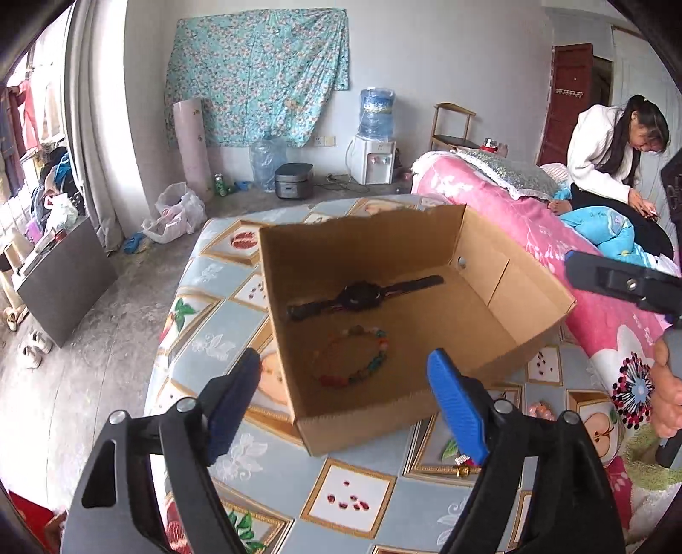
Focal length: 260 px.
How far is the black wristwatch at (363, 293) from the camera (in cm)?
35.5
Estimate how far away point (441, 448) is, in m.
0.20
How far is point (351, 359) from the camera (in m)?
0.28
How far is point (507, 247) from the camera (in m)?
0.28
